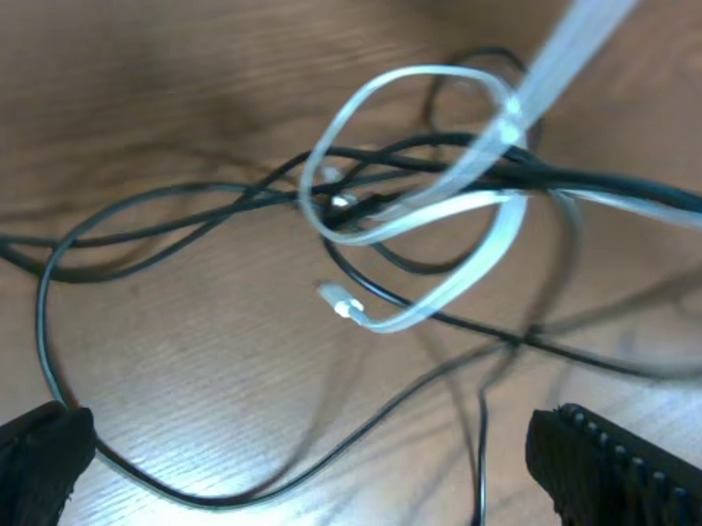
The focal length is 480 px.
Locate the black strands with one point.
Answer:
(136, 219)

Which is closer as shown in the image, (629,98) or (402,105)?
(402,105)

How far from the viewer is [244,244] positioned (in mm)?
283

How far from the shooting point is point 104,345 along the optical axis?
0.245 meters

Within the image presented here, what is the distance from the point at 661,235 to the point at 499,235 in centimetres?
17.5

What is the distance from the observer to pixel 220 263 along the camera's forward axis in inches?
10.85

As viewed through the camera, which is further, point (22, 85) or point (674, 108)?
point (674, 108)

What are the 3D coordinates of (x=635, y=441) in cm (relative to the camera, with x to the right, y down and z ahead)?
(4.5, 2.9, 7.9)

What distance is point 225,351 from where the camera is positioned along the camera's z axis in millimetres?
271

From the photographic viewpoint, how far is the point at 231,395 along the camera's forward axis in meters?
0.269

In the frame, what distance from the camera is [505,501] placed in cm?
33.5

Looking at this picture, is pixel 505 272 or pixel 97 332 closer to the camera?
pixel 97 332

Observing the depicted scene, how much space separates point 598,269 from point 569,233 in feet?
0.132

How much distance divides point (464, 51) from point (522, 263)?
0.550 feet

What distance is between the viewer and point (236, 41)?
0.973 ft

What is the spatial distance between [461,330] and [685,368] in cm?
22.8

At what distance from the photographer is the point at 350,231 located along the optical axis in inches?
12.28

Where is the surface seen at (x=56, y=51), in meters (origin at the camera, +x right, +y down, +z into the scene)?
(-0.166, -0.119, 0.253)
